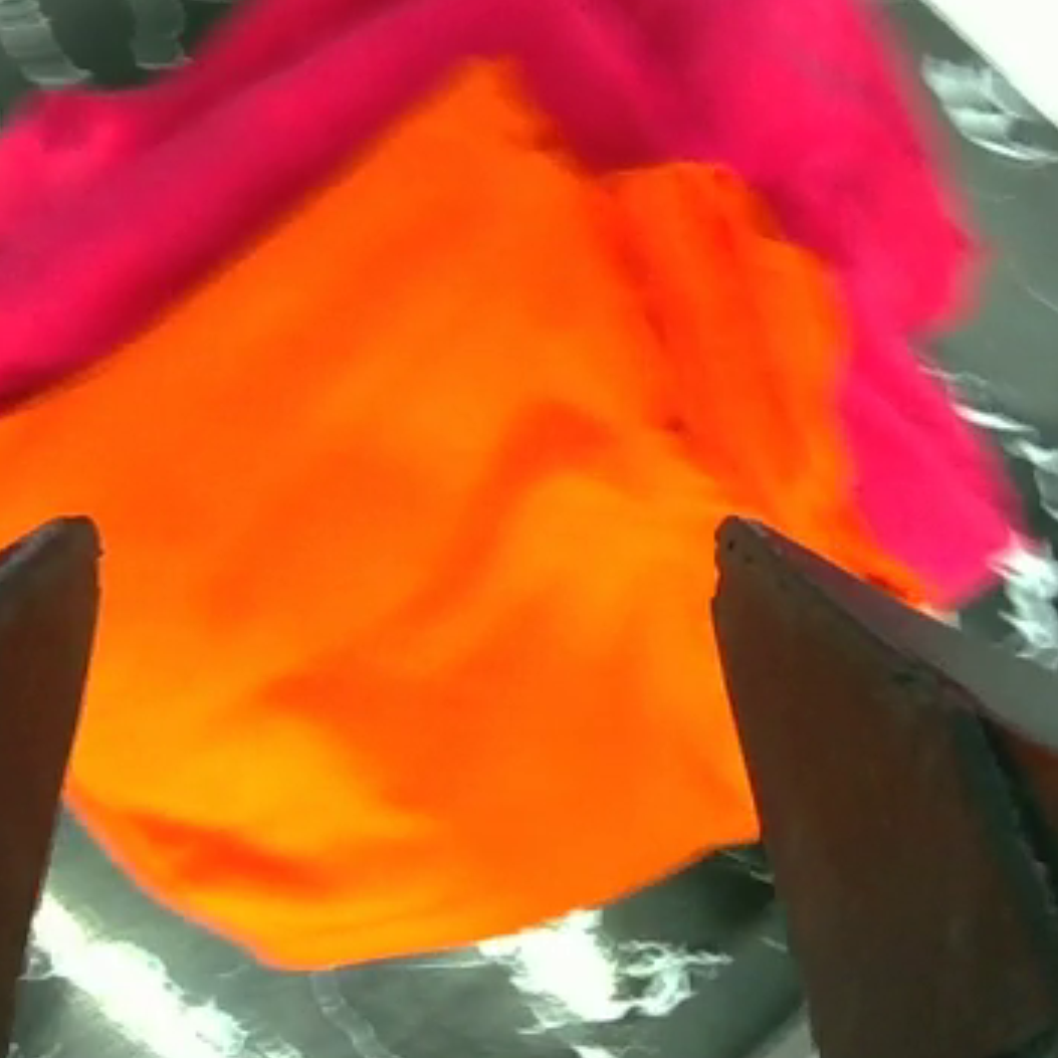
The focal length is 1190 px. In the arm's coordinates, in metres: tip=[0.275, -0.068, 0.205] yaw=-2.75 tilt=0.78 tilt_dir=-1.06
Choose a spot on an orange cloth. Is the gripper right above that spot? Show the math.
Orange cloth: at (411, 477)
Where the gripper would land: (459, 444)
Error right in the picture ≈ -0.011 m
Error up in the picture ≈ -0.007 m
Picture right, in the arm's axes = (cos(yaw), sin(yaw)) = (cos(-2.75), sin(-2.75)) = (-0.924, -0.382)
Picture up, in the arm's axes = (-sin(yaw), cos(yaw)) = (0.382, -0.924)
Move = error right × picture right + error up × picture up = -0.011 × (-0.924, -0.382) + (-0.007) × (0.382, -0.924) = (0.007, 0.011) m
Goal = tip + move = (0.275, -0.068) + (0.007, 0.011) = (0.282, -0.057) m
Length of the move = √(0.007² + 0.011²) = 0.013 m
Lined up (within 0.02 m)? 0.013 < 0.02, so yes
